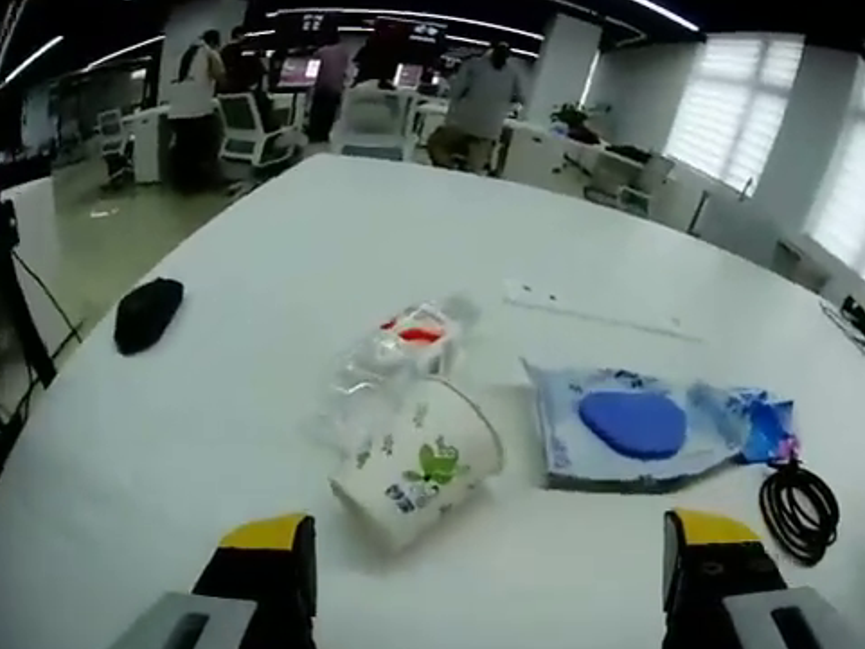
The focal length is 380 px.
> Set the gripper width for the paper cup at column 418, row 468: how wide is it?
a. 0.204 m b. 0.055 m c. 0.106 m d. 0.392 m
b
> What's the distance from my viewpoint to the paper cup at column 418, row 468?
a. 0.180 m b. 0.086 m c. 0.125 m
a
